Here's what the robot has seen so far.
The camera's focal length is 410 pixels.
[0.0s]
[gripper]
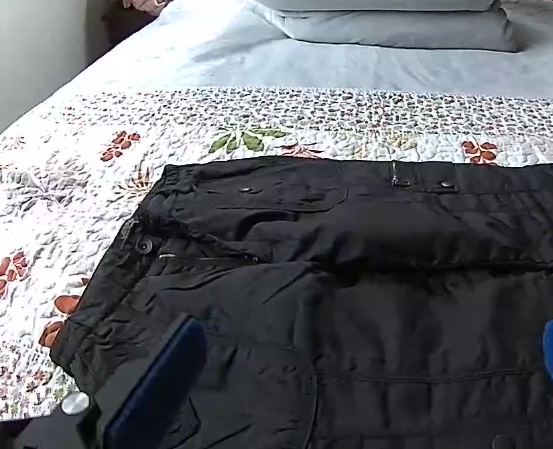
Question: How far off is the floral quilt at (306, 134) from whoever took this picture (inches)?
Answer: The depth is 23.6 in.

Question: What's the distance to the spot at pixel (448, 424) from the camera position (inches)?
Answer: Estimated at 9.0 in.

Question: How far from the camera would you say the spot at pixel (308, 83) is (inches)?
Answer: I'd say 29.8 in.

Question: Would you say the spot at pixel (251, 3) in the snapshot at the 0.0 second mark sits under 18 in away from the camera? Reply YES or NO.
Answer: NO

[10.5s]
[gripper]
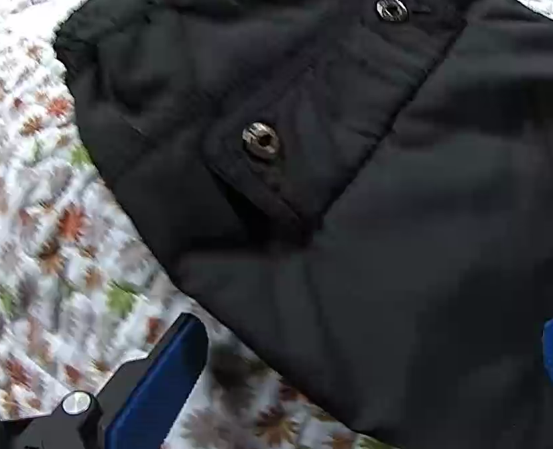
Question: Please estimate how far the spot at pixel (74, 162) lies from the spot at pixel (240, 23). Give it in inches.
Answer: About 3.3 in, straight-line.

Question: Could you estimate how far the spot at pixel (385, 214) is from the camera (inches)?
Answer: Looks like 4.6 in.

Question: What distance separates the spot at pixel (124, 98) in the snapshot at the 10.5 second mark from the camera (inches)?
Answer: 4.6 in from the camera.

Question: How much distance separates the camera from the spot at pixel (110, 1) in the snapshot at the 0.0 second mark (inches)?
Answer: 68.6 in, roughly.

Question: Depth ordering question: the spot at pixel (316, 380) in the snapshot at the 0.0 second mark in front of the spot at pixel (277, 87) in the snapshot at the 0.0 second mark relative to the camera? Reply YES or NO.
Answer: YES

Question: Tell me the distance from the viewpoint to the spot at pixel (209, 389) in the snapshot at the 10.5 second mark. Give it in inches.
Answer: Somewhere near 4.8 in.

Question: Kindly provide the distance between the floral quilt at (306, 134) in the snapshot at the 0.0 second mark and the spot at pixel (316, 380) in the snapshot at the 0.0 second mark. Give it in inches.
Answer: Around 16.2 in, point to point.

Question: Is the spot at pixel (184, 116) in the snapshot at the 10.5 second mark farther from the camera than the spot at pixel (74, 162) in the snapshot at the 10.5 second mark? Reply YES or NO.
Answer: NO

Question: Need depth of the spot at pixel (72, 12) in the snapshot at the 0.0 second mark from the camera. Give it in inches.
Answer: Looks like 61.2 in.

